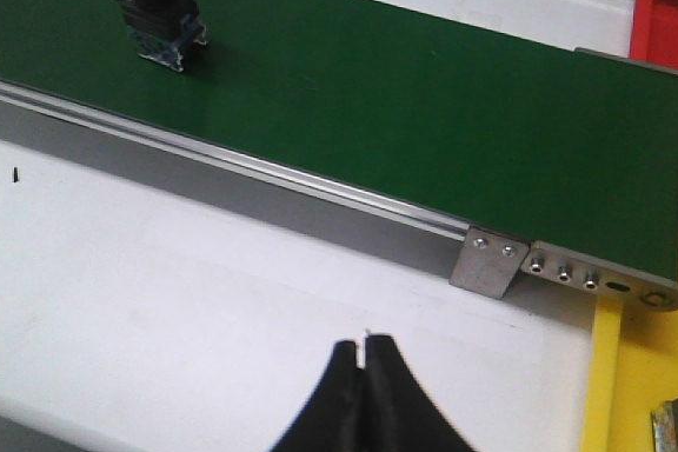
fingertip distance (the yellow tray seen at (x=643, y=363))	28.3 centimetres
